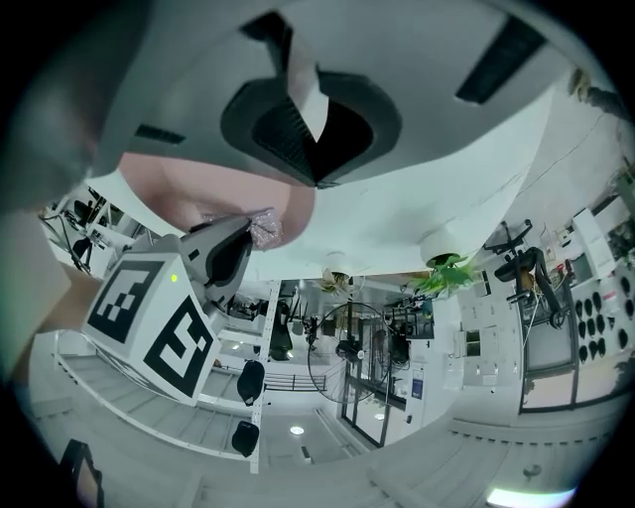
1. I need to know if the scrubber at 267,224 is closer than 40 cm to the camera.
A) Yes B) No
A)
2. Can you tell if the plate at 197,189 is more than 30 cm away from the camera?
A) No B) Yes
A)
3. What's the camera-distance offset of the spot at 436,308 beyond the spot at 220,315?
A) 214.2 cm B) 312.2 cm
A)
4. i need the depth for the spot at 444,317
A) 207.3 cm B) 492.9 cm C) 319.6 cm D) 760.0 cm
A)
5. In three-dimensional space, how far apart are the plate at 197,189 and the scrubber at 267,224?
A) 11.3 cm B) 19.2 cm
A)
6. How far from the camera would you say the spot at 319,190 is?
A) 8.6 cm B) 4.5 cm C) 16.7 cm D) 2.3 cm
C)
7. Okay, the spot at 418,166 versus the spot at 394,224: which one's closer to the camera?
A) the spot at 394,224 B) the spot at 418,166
B)
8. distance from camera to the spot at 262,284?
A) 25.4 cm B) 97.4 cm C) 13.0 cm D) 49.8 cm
B)
